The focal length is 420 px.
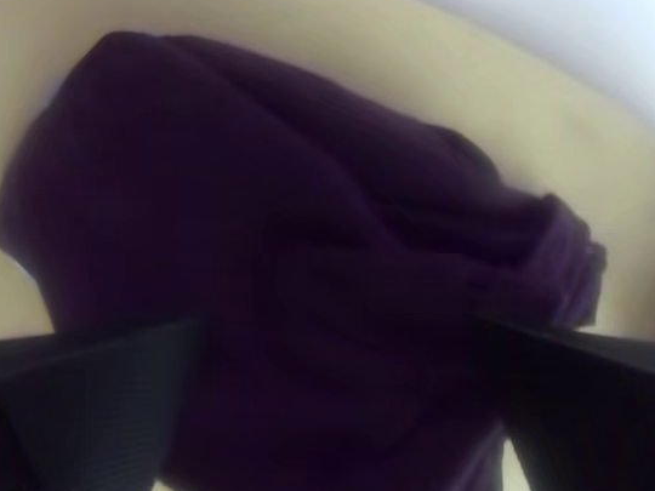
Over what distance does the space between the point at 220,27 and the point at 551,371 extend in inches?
10.80

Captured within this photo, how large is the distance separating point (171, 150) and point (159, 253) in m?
0.037

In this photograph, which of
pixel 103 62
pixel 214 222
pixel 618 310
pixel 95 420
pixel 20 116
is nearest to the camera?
pixel 95 420

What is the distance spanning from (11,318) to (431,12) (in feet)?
1.127

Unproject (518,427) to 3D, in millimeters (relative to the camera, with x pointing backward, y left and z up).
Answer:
(-80, -42, -42)

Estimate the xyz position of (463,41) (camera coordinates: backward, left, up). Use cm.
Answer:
(-24.4, -9.0, 13.5)

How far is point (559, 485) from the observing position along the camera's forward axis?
63 millimetres

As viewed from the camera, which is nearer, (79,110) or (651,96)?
(79,110)

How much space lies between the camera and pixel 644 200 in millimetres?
214

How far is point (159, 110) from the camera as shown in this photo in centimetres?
14.2

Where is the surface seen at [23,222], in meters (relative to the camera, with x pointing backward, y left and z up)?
(-0.153, 0.139, 0.008)

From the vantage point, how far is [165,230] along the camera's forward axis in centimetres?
13.7

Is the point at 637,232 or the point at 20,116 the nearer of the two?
the point at 637,232

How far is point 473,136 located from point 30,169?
9.20 inches

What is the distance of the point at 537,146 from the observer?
22.4 cm

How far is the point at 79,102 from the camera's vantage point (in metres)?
0.149

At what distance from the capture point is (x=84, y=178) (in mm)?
145

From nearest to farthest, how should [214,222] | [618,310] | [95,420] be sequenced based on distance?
1. [95,420]
2. [214,222]
3. [618,310]

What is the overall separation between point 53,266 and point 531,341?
173 mm

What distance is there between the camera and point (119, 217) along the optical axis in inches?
5.55

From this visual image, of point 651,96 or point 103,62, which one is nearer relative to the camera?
point 103,62

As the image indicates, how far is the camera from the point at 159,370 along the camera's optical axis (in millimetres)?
80

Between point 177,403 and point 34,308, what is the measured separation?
0.183 metres
